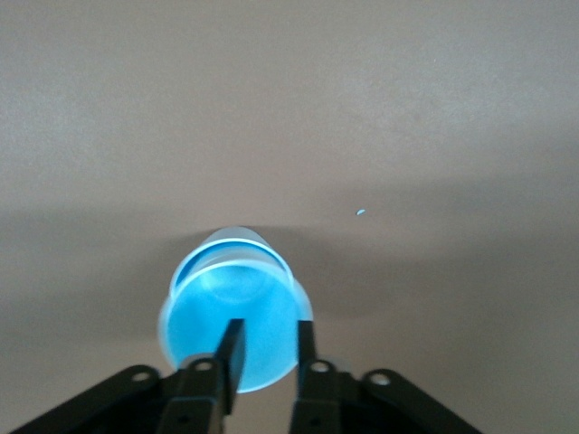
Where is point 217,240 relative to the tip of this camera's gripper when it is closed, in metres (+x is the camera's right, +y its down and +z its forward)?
(-0.042, -0.049, 0.084)

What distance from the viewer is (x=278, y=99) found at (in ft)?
0.902

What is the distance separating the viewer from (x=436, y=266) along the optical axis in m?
0.314

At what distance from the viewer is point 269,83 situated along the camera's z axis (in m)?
0.272

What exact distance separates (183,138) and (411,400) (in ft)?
0.788

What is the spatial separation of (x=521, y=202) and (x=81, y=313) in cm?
39.2

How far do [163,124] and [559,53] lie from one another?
32.9 centimetres

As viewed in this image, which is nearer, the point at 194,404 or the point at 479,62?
the point at 194,404

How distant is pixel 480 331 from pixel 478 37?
26.0cm

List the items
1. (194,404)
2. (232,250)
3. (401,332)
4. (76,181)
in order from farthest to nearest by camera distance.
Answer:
(401,332) → (76,181) → (232,250) → (194,404)

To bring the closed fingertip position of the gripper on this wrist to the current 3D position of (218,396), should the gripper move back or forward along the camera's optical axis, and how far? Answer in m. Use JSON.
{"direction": "back", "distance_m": 0.056}

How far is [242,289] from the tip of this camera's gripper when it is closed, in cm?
11.2

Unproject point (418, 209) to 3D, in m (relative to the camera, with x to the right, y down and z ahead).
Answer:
(0.109, -0.010, 0.302)

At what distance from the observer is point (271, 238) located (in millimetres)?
295

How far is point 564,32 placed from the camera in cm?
28.7

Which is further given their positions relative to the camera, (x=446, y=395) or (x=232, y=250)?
(x=446, y=395)

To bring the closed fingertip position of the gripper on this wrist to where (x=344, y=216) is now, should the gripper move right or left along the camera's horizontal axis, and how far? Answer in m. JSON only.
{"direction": "right", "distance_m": 0.054}

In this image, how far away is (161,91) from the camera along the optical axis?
26.6 centimetres

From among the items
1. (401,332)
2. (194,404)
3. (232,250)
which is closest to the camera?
(194,404)

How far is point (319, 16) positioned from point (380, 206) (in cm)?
15.8

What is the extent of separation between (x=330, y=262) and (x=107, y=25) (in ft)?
0.822

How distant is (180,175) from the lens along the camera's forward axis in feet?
0.913

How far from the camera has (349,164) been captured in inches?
11.41

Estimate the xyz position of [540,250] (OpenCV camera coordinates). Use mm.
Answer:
(229, 28, 321)

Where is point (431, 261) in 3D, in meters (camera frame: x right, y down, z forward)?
(0.124, 0.037, 0.313)

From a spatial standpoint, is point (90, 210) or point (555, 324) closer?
point (90, 210)

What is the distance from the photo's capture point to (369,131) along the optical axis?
0.286m
